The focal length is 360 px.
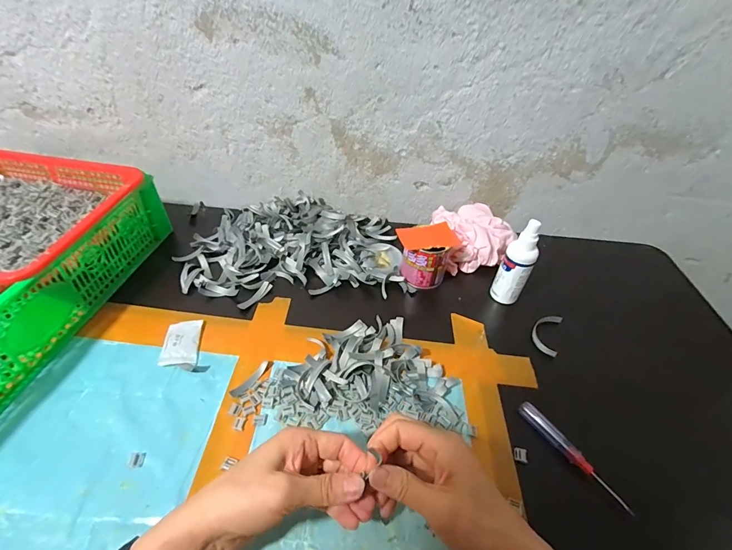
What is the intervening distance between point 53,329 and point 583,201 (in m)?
0.78

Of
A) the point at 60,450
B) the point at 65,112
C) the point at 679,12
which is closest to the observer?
the point at 60,450

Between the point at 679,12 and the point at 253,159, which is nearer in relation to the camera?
the point at 679,12

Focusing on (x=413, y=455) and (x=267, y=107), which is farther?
(x=267, y=107)

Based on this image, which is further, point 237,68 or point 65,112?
point 65,112

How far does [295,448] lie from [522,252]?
1.162ft

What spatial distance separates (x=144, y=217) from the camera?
0.54 m

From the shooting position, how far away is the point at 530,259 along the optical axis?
1.525ft

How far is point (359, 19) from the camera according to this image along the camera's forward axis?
0.46 meters

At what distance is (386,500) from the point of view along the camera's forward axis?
0.932 ft

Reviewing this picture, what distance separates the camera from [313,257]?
544mm

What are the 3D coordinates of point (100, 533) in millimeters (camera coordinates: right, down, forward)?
(-217, 211, 295)

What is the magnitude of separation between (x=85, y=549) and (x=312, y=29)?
1.934 feet

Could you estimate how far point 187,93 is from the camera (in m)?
0.54

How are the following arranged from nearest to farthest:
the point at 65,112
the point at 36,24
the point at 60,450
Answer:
the point at 60,450 → the point at 36,24 → the point at 65,112

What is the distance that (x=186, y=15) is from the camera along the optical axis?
0.47 meters

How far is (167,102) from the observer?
548 millimetres

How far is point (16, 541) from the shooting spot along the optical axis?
0.951ft

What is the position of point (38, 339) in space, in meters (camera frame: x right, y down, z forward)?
(-0.367, 0.072, 0.403)

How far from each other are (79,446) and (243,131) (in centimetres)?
45.7

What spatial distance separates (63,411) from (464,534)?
1.307 ft

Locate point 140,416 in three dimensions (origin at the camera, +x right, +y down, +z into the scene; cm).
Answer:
(-23.4, 14.7, 37.3)

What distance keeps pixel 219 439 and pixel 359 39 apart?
504 millimetres
